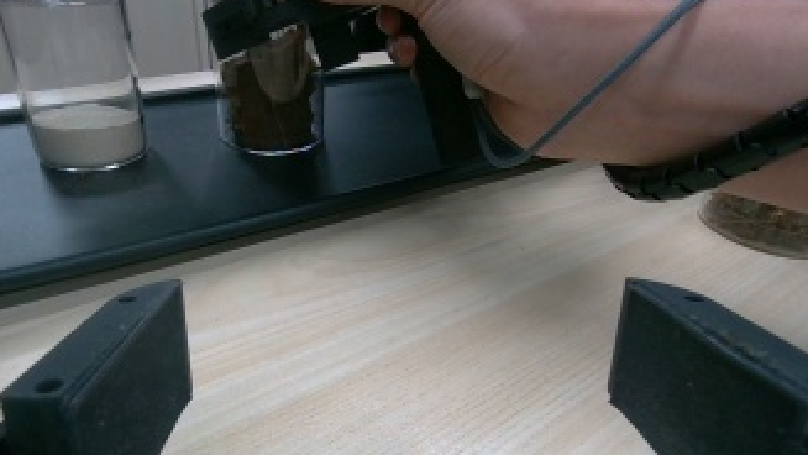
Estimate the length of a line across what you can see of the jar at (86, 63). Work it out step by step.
Real size: about 5.3 cm
Edges: (16, 76), (131, 55)
Size in pixels = sqrt((131 - 16)^2 + (76 - 55)^2) = 117 px
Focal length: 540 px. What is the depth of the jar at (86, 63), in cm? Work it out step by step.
Distance from the camera = focal length * real size / size in pixels = 540 * 5.3 / 117 = 24.5 cm
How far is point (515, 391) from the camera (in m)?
0.177
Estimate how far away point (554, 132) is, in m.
0.191
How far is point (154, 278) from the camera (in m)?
0.222
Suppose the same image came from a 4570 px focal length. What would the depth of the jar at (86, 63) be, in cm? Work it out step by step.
Distance from the camera = focal length * real size / size in pixels = 4570 * 5.3 / 117 = 207.0 cm
